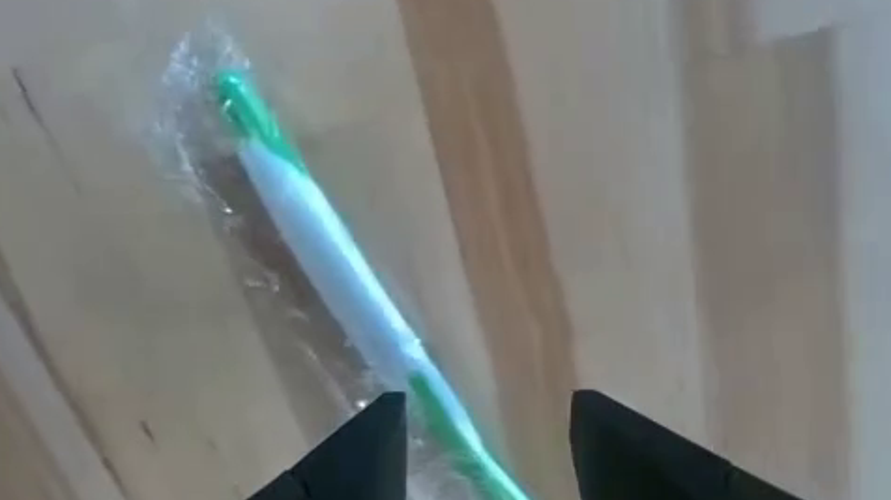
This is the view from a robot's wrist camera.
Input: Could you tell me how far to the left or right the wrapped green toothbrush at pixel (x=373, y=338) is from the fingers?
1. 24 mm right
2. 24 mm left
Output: 2.
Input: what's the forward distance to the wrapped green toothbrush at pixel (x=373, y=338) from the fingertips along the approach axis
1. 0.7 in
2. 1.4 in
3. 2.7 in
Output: 1.
